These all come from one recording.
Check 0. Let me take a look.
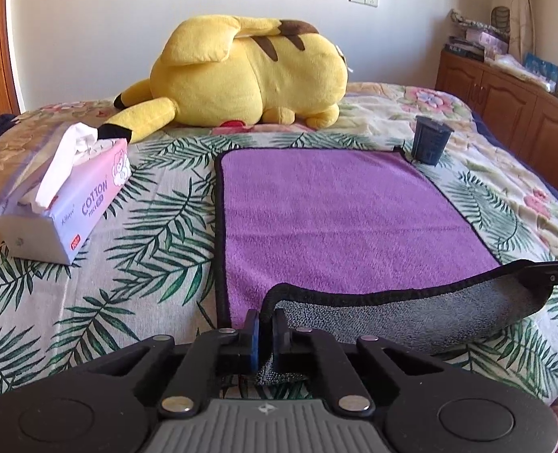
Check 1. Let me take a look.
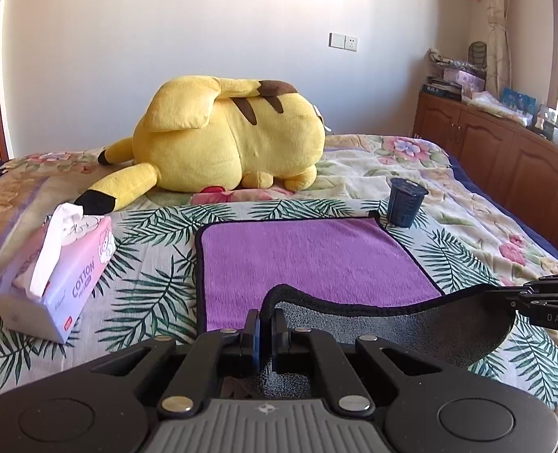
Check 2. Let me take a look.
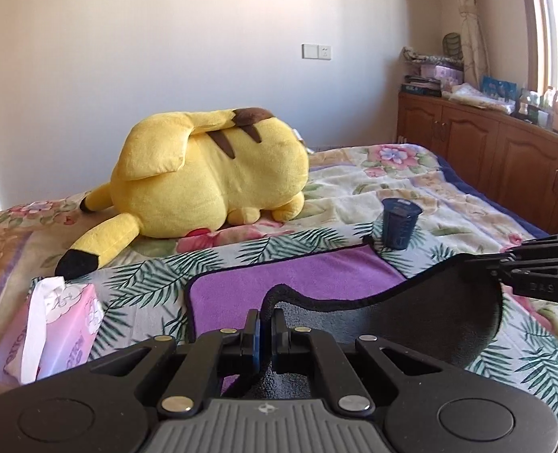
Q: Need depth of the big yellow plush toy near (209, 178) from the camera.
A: Approx. 50.1 centimeters.
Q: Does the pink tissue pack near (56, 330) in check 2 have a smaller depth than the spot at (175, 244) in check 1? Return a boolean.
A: True
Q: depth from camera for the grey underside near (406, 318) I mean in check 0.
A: Approx. 16.9 centimeters.
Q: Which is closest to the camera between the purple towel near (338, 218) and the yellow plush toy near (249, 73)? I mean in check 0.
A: The purple towel.
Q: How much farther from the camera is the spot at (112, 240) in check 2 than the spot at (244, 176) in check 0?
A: 8.0 centimeters.
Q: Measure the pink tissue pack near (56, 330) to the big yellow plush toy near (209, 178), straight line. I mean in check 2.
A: Approx. 35.3 centimeters.
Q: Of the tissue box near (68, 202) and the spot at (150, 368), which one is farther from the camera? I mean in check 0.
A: The tissue box near (68, 202).
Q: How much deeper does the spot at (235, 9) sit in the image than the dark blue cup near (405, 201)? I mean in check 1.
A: Approx. 73.7 centimeters.
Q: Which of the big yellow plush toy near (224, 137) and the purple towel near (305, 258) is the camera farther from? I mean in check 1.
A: The big yellow plush toy.
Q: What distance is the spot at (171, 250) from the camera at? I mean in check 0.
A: Approx. 23.3 centimeters.
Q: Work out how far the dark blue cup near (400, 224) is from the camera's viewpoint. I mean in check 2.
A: Approx. 42.2 centimeters.
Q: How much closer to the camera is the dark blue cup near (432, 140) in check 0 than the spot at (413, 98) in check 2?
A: 112.7 centimeters.
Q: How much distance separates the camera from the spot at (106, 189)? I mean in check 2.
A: Approx. 55.6 centimeters.
